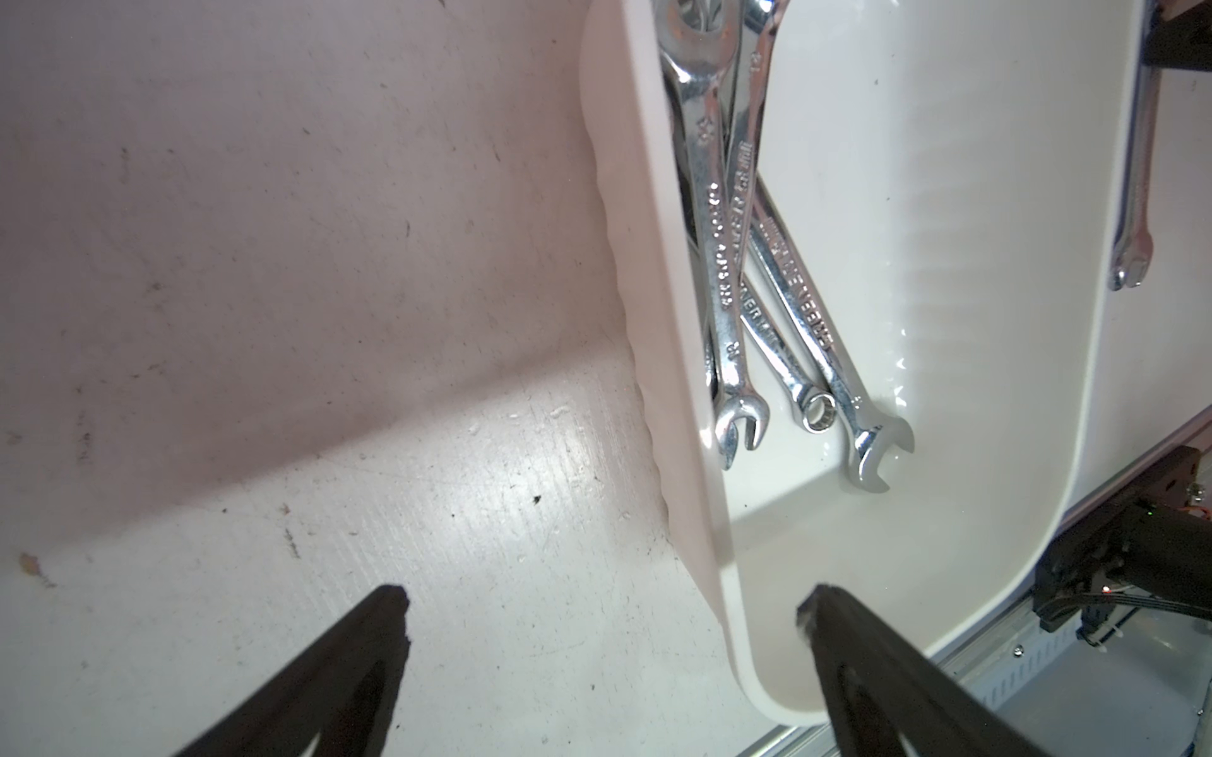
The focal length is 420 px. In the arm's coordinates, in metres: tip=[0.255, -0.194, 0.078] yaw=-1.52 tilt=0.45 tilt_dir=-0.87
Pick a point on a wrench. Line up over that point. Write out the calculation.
Wrench: at (877, 429)
Spot straight below the gripper: (541, 481)
Error right in the picture ≈ 0.159 m
Error up in the picture ≈ 0.003 m
Picture right, in the arm's axes = (cos(yaw), sin(yaw)) = (cos(-1.52), sin(-1.52)) = (0.051, -0.999)
Picture up, in the arm's axes = (-sin(yaw), cos(yaw)) = (0.999, 0.051)
Move = error right * picture right + error up * picture up = 0.159 * (0.051, -0.999) + 0.003 * (0.999, 0.051) = (0.011, -0.159) m
Goal = tip + move = (0.255, -0.194) + (0.011, -0.159) = (0.266, -0.353) m
Distance to move = sqrt(0.011^2 + (-0.159)^2) = 0.159 m
Already lined up (within 0.02 m)? 0.159 >= 0.02, so no
